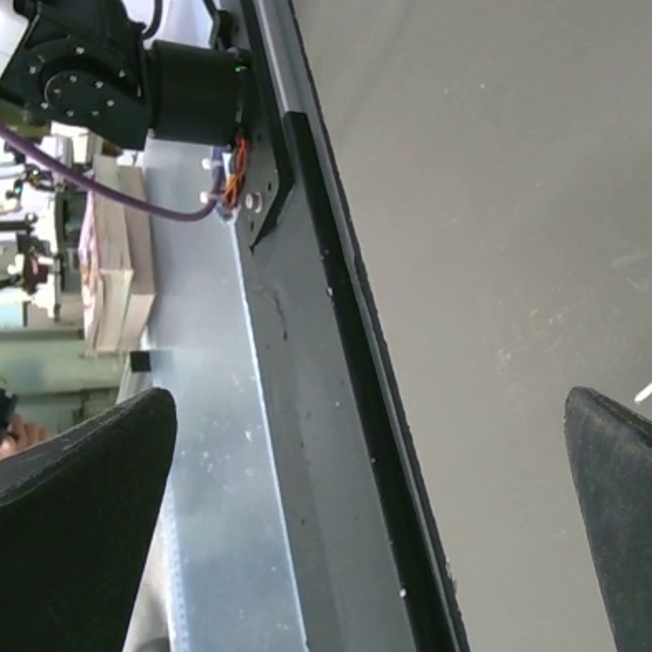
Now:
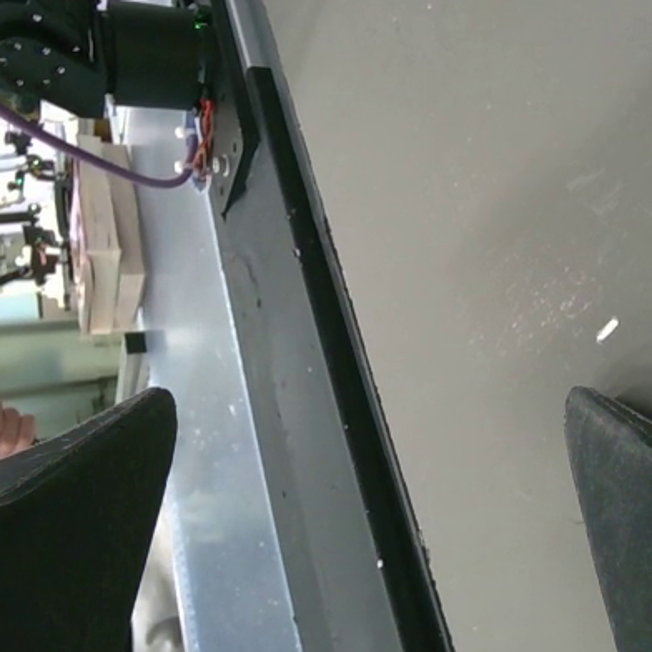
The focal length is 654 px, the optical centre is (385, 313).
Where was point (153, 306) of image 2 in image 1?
[162, 327]
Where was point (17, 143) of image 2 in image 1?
[16, 153]
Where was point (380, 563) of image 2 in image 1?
[402, 592]
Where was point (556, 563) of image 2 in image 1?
[587, 599]
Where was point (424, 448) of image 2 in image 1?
[457, 486]
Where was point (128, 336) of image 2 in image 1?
[134, 355]
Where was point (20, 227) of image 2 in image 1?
[14, 235]
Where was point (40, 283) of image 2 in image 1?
[31, 292]
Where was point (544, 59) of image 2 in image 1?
[595, 149]
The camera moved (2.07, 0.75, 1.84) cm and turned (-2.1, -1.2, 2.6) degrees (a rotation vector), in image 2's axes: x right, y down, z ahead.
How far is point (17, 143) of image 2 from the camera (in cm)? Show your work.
In image 1: (16, 153)
Lens distortion: small
With the camera's turn undone = (16, 153) rotated by (2.1, 1.2, -2.6) degrees = (23, 146)
Shift in x = 23 - 17 = 6 px, too small to triangulate
Depth ≈ 327.5 cm
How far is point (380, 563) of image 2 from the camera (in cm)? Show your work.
In image 1: (402, 592)
Lens distortion: small
With the camera's turn undone = (402, 592) rotated by (2.1, 1.2, -2.6) degrees = (427, 563)
Shift in x = 427 - 380 = 47 px
Pixels from centre = 427 - 385 = 42 px
Depth = (focal length × move right - pixels from centre × move ahead) / shift = (654 × 2.07 - 42 × 1.84) / 47 = (1353.78 - 77.28) / 47 = 1276.5 / 47 = 27.2 cm
